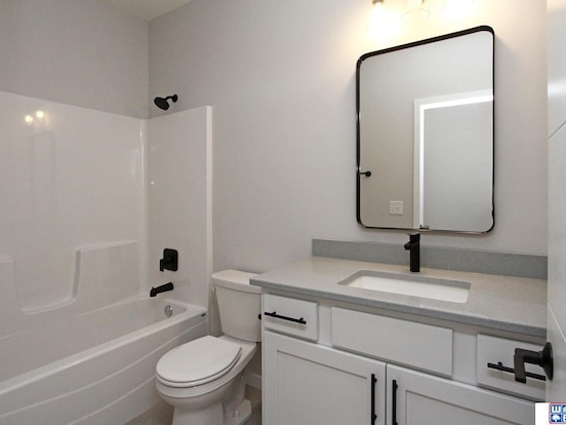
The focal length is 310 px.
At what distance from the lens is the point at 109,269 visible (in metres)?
2.38

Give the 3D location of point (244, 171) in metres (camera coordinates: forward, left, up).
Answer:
(2.12, 0.26, 0.27)

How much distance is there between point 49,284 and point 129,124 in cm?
129

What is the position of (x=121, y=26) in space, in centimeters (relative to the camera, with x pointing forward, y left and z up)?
(250, 127, 147)

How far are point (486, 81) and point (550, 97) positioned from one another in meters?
0.90

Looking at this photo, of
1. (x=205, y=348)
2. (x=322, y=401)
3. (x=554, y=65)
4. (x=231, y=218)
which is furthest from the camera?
(x=231, y=218)

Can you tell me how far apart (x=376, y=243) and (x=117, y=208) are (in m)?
1.98

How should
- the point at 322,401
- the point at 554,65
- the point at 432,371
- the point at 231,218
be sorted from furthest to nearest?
the point at 231,218, the point at 322,401, the point at 432,371, the point at 554,65

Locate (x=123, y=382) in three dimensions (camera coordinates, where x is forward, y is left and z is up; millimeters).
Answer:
(1717, 865, -922)

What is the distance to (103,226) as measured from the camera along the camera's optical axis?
238 cm

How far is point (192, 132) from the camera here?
232cm

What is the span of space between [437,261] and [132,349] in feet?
5.51

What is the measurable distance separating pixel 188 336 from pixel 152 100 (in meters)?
1.94

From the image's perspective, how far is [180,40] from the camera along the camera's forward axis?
8.03ft

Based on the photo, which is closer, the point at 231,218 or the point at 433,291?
the point at 433,291

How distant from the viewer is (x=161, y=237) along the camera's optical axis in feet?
8.28

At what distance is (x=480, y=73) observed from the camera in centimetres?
135

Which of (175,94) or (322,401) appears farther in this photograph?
(175,94)

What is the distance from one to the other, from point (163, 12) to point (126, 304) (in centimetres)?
233

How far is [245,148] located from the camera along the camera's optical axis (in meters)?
2.11

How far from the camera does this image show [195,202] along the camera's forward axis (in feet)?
7.60

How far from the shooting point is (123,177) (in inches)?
98.7
